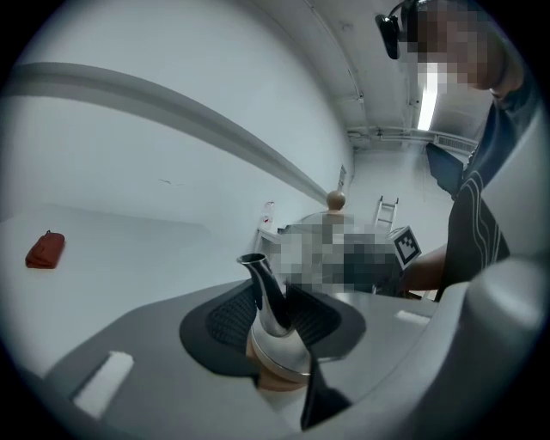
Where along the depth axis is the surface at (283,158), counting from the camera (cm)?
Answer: I'd estimate 116.1 cm.
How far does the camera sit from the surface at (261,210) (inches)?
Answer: It's roughly 50.3 in from the lens.
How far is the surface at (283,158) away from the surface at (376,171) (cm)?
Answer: I get 280.1 cm.
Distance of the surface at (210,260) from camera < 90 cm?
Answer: yes
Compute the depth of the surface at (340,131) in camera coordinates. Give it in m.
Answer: 1.983 m or so.
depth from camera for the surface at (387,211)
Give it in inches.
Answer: Around 90.3 in.
